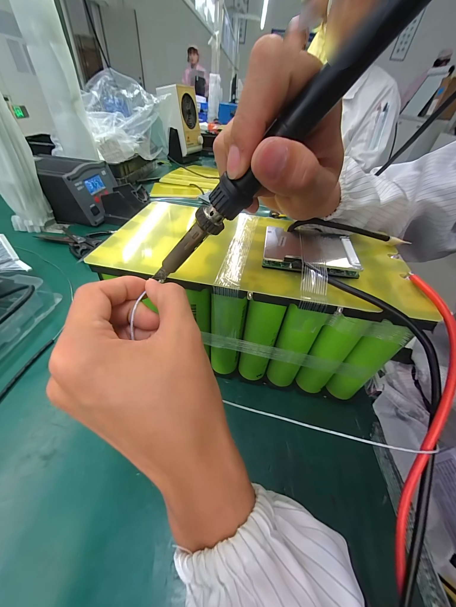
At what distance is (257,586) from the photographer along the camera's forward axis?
0.080m

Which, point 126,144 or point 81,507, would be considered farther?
point 126,144

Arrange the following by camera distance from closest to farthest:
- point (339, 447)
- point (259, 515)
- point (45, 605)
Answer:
point (259, 515) → point (45, 605) → point (339, 447)

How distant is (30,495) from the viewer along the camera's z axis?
0.188m

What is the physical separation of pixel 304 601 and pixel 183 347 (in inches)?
4.00

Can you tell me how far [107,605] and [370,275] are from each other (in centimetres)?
30.7

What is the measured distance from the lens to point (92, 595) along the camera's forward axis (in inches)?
6.06

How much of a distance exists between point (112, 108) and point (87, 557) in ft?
3.040

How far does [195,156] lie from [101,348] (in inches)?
46.59

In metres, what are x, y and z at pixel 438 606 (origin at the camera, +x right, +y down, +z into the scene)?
(0.145, 0.210, 0.157)

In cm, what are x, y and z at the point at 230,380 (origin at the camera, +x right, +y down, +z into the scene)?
(0.3, 9.2, 26.9)

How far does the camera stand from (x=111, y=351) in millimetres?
105

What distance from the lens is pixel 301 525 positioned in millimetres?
101

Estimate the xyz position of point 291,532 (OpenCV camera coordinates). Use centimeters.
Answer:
(2.7, 9.9, 9.8)

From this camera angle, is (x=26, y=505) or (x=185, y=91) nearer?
(x=26, y=505)

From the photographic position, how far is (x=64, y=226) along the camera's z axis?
0.506 metres

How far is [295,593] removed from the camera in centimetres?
7.8

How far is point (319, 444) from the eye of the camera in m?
0.234

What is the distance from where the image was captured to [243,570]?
8.3cm

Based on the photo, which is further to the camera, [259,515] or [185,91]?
[185,91]

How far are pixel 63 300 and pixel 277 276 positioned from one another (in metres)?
0.335

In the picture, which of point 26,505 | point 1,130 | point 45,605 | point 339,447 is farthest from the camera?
point 1,130

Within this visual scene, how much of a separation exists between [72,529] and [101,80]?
97.7 cm
